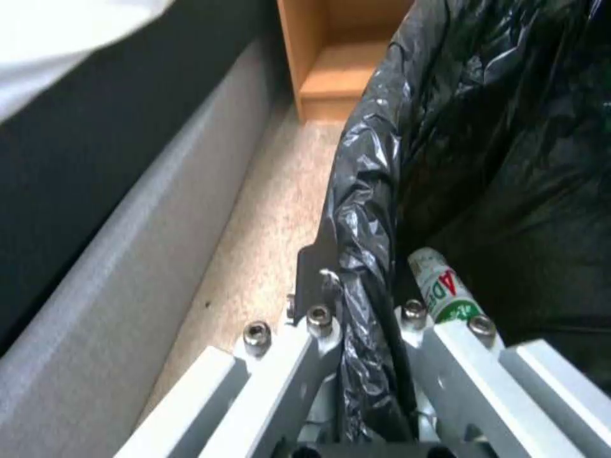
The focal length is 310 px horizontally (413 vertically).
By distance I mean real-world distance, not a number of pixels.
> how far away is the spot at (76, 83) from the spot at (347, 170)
33.6cm
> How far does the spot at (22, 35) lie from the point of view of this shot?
27.0cm
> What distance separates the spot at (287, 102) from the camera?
78.5cm
